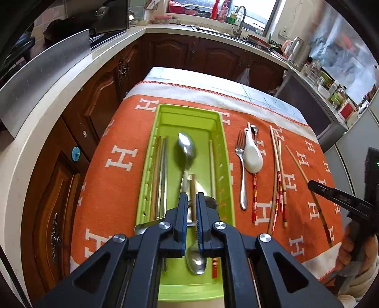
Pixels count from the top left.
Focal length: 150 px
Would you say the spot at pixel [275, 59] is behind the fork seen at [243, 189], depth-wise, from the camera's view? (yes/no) yes
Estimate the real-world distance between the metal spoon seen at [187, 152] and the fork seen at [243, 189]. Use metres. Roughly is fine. ~0.12 m
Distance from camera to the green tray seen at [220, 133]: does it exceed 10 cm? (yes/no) yes
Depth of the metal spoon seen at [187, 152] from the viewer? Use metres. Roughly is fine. ~0.24 m
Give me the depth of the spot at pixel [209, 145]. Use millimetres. ~276 mm
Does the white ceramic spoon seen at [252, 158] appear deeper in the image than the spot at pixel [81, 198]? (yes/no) yes
